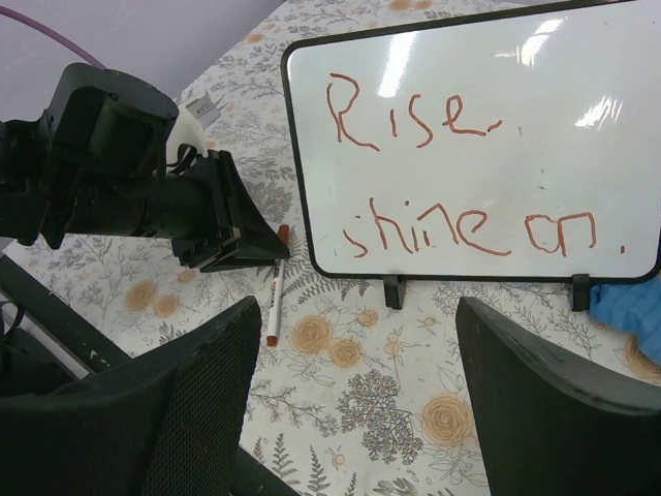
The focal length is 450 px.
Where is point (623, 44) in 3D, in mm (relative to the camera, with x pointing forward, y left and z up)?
(288, -198, 138)

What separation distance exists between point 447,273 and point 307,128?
17.6 centimetres

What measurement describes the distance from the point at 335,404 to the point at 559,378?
12.82 inches

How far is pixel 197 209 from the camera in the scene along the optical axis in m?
0.40

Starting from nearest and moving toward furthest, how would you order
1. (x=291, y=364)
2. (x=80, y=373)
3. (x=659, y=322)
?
(x=659, y=322) → (x=291, y=364) → (x=80, y=373)

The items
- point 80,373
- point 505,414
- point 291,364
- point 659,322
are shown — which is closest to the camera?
point 505,414

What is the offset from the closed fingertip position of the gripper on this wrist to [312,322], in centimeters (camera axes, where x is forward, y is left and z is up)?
(28.6, 2.7, -5.2)

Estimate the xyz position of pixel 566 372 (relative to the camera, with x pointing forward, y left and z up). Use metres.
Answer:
(0.081, -0.045, -0.024)

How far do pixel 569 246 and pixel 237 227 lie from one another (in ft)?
0.92

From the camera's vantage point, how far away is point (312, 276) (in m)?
0.47

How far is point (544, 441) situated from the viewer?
7.6 centimetres

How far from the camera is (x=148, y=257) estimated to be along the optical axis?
0.55 metres

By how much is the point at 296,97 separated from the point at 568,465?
0.36 meters

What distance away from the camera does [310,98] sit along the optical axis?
0.38 metres

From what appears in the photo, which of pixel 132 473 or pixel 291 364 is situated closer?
pixel 132 473

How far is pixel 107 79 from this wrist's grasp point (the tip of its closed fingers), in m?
0.24

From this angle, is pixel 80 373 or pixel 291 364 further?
pixel 80 373

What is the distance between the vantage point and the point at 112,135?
29.8cm

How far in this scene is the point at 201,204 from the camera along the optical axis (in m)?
0.40

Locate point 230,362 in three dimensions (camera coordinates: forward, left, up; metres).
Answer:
(0.116, 0.025, -0.029)

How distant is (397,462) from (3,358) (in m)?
0.34

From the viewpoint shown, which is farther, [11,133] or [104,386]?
[11,133]

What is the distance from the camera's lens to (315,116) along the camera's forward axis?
0.38 metres

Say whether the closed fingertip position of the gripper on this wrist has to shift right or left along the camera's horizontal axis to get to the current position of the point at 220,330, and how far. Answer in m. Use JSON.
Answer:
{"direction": "left", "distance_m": 0.037}

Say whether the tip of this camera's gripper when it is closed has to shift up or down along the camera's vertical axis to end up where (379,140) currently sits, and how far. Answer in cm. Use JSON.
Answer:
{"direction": "up", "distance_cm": 11.0}

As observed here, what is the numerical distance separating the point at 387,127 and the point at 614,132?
0.552 ft

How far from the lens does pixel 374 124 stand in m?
0.37
